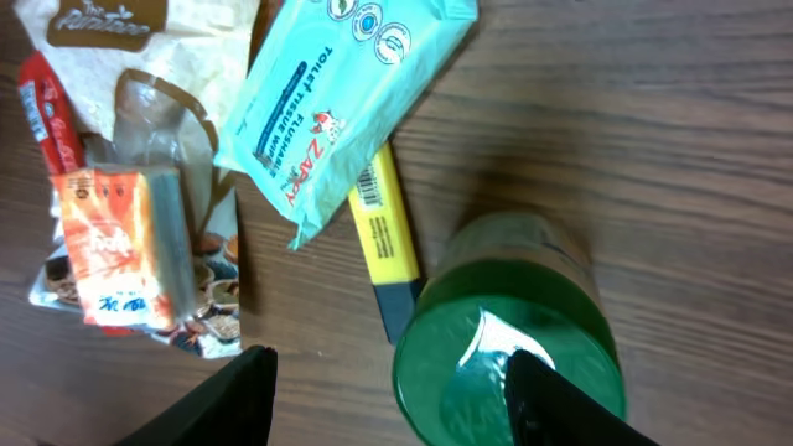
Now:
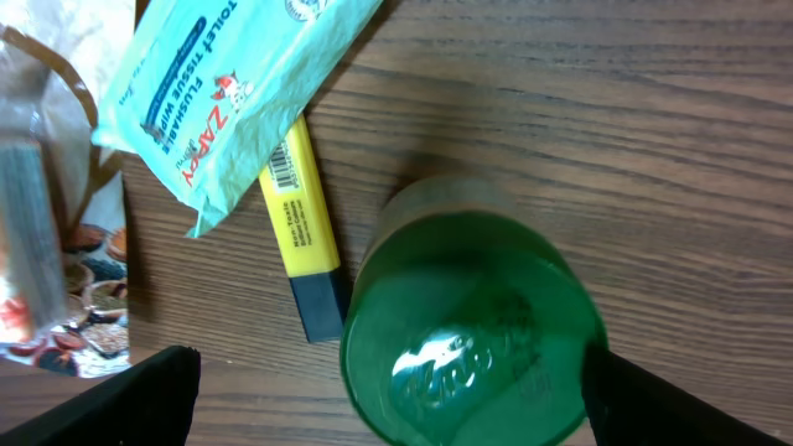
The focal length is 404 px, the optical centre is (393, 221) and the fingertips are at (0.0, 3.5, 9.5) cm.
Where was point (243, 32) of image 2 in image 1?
[337, 75]
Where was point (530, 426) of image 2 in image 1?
out of view
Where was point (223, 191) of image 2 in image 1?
[319, 210]
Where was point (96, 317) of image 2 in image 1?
[216, 309]
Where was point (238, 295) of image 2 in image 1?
[328, 296]
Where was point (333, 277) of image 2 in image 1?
[412, 287]
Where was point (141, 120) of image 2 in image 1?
[253, 149]
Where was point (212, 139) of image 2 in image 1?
[311, 167]
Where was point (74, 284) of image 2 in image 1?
[201, 282]
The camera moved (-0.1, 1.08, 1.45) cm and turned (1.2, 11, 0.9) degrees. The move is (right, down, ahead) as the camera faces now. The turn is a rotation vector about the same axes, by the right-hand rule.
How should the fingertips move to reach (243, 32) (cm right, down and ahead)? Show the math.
In image 1: (337, 75)
Lens distortion: small
Corrected for the turn = (337, 75) rotated by (-1.2, -11, -0.9) degrees = (253, 79)
Disparity in y = 79 - 32 = 47 px
Pixels from centre = 79 - 221 = -142 px
Depth = (focal length * move down - pixels from centre * move ahead) / disparity = (404 * 1.08 - (-142) * 1.45) / 47 = (436.32 - (-205.9)) / 47 = 642.22 / 47 = 13.7 cm
Right of the camera = (x - centre x) * depth / focal length = (243 - 393) * 13.7 / 404 = -5.1 cm
Down from the camera = (y - centre y) * depth / focal length = (32 - 221) * 13.7 / 404 = -6.4 cm
From the fingertips = (right, down, depth) - fingertips = (-5.1, -6.4, 13.7) - (0.0, 3.5, 9.5) = (-5.1, -9.9, 4.2) cm
If I closed now, would that point be between the fingertips? no
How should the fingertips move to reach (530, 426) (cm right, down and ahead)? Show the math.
In image 1: out of view, so can't triangulate
Estimated depth ~ 8.9 cm
Right of the camera = (x - centre x) * depth / focal length = (530 - 393) * 8.9 / 404 = 3.0 cm
Down from the camera = (y - centre y) * depth / focal length = (426 - 221) * 8.9 / 404 = 4.5 cm
From the fingertips = (right, down, depth) - fingertips = (3.0, 4.5, 8.9) - (0.0, 3.5, 9.5) = (3.0, 1.0, -0.6) cm
If I closed now, would that point be between the fingertips? maybe
